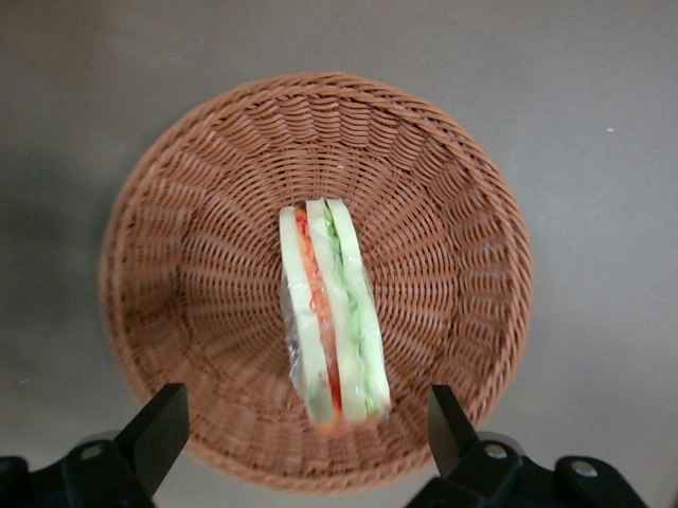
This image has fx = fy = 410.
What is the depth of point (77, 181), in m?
0.316
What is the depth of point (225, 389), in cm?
32.5
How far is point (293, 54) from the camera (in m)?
0.305
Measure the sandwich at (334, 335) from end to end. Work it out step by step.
Real span: about 14.4 cm
Endpoints: (315, 201), (348, 425)
Apparent span = sqrt((348 - 315)^2 + (425 - 201)^2) = 226 px
